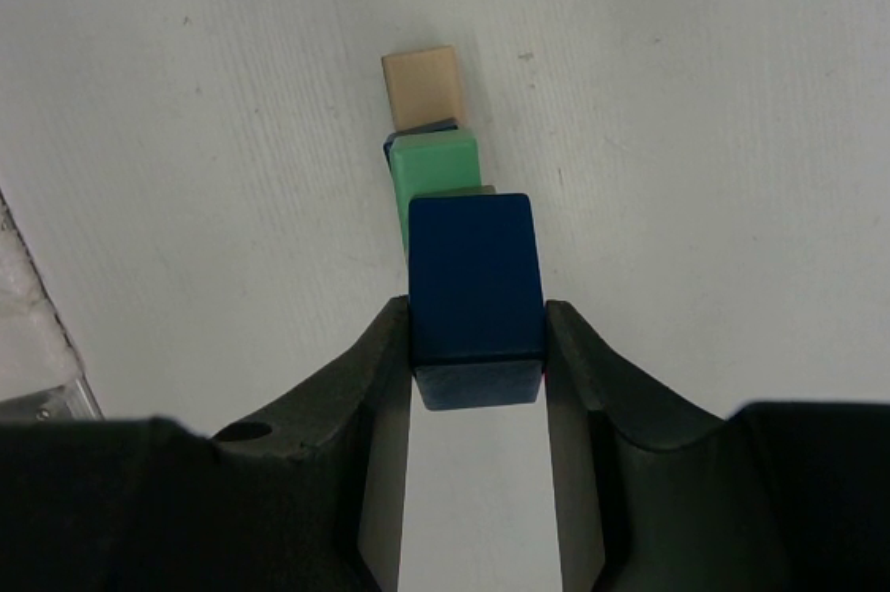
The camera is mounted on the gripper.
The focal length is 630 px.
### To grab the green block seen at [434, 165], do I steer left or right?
left

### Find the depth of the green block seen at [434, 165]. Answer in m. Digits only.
0.210

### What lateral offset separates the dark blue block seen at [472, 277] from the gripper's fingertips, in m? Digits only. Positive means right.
-0.003

